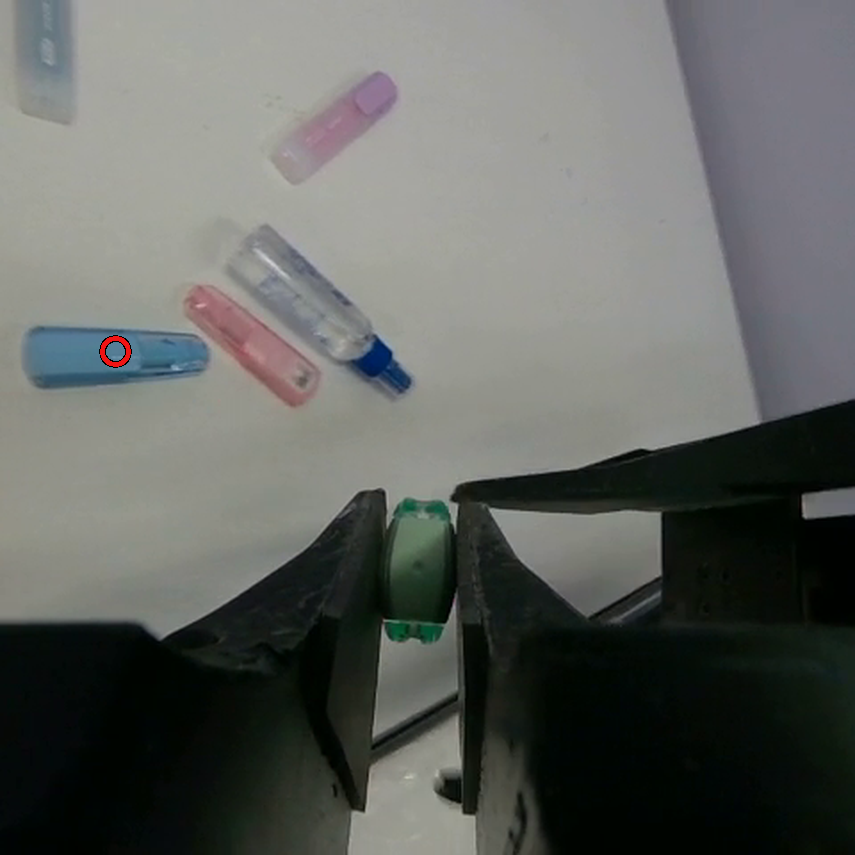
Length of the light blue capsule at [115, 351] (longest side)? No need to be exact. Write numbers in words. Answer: Nine centimetres.
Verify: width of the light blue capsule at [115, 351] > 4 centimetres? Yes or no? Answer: No.
